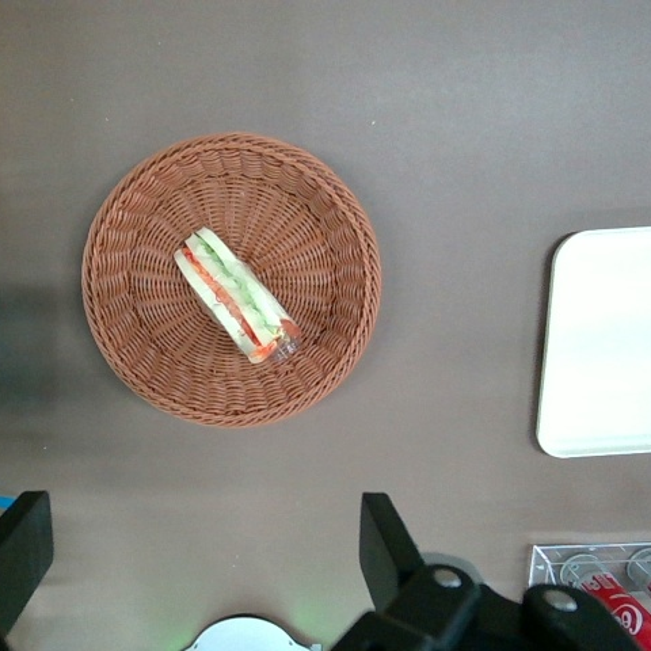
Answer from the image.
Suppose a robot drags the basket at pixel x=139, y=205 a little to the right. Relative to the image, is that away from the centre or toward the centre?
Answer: toward the centre
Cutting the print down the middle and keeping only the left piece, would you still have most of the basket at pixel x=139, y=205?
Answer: yes
